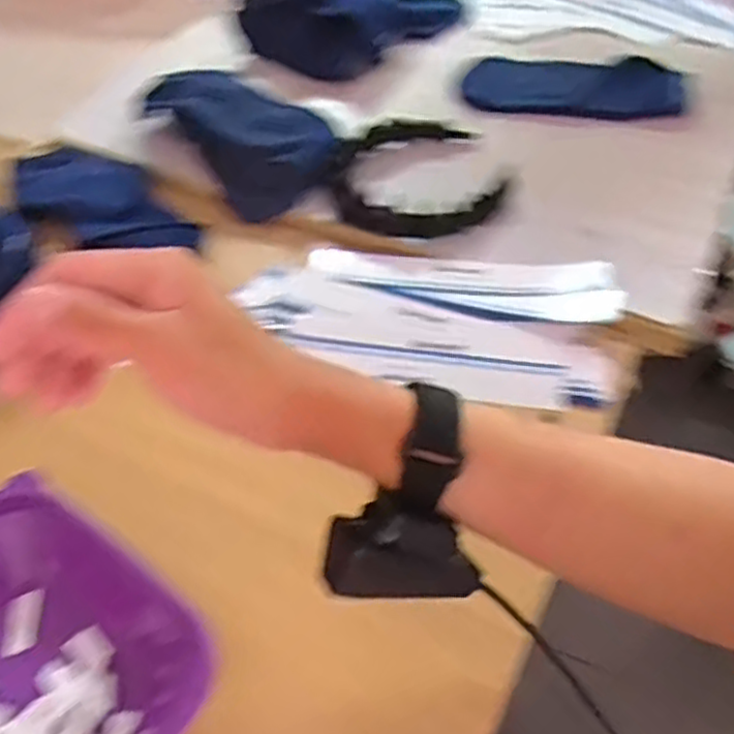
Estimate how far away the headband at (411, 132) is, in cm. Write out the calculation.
Edges: (332, 167), (510, 182)
Physical size ≈ 14.9 cm
Size in pixels = √((510 - 332)² + (182 - 167)²) = 179 px
Focal length ≈ 760 px
Distance = focal length · physical size / size in pixels = 760 · 14.9 / 179 = 63.3 cm
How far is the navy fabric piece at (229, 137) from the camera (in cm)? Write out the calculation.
Edges: (169, 74), (291, 208)
Physical size ≈ 16.0 cm
Size in pixels = √((291 - 169)² + (208 - 74)²) = 181 px
Distance = focal length · physical size / size in pixels = 760 · 16.0 / 181 = 67.2 cm
